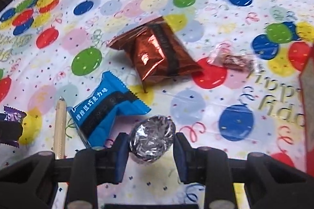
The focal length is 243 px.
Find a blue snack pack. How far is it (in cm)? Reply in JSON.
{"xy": [107, 112], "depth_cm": 23.2}
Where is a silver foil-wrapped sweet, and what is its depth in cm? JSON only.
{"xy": [152, 140], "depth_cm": 14.1}
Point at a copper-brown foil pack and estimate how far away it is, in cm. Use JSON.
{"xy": [157, 55], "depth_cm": 26.6}
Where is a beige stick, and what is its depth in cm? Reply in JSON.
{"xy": [60, 123], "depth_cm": 26.6}
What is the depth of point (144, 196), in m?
0.213
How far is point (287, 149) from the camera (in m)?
0.219
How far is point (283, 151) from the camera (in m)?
0.219
